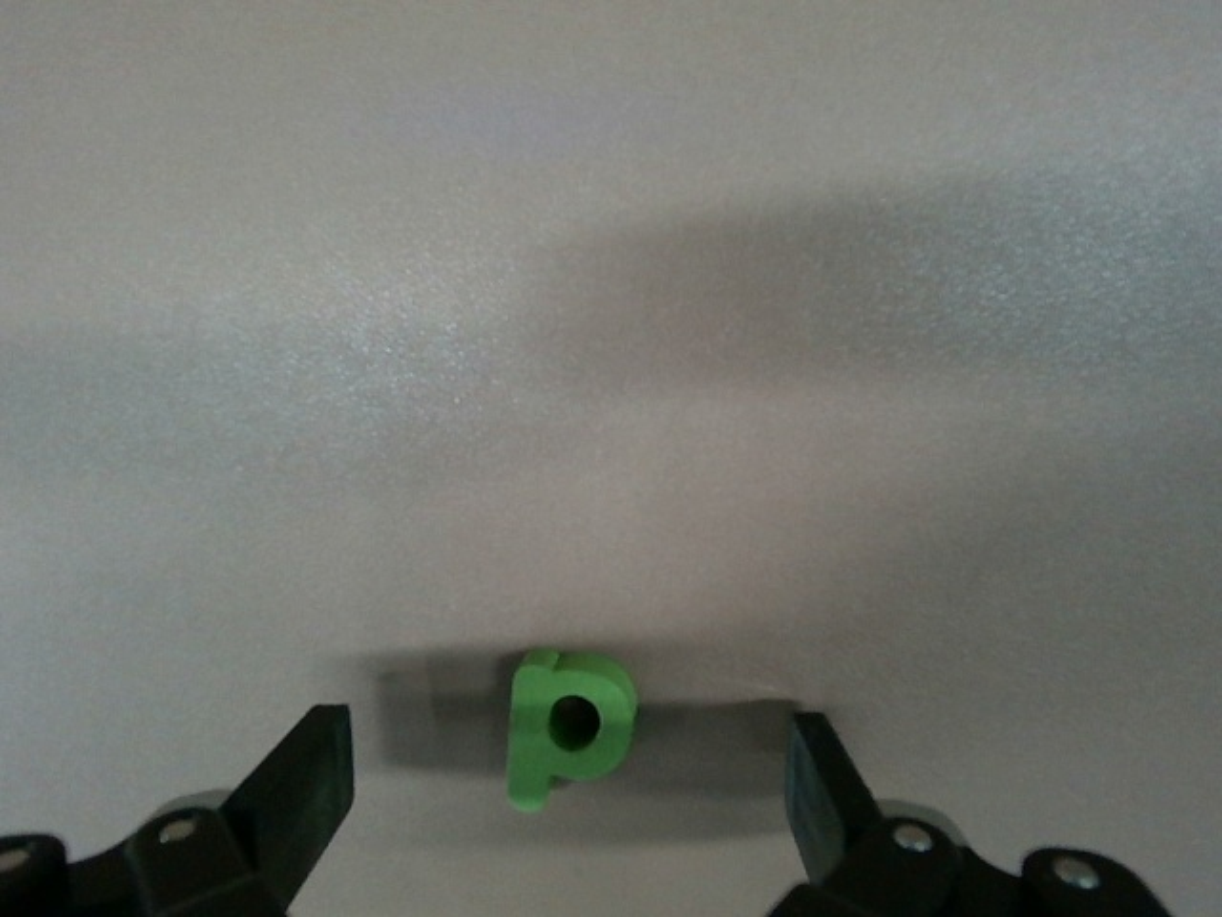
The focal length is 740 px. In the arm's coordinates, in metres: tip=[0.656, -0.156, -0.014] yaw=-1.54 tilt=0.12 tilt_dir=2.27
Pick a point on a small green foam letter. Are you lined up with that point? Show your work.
Small green foam letter: at (575, 698)
Spot straight below the gripper: (570, 746)
Error right in the image ≈ 0.002 m
Error up in the image ≈ 0.016 m
Image right, in the arm's axes = (cos(yaw), sin(yaw)) = (cos(-1.54), sin(-1.54)) = (0.031, -1.000)
Image up, in the arm's axes = (-sin(yaw), cos(yaw)) = (1.000, 0.031)
Move = error right * image right + error up * image up = 0.002 * (0.031, -1.000) + 0.016 * (1.000, 0.031) = (0.016, -0.002) m
New position = tip + move = (0.656, -0.156) + (0.016, -0.002) = (0.672, -0.158) m
Length of the move = sqrt(0.016^2 + (-0.002)^2) = 0.016 m
Lined up (within 0.02 m)? 0.016 < 0.02, so yes
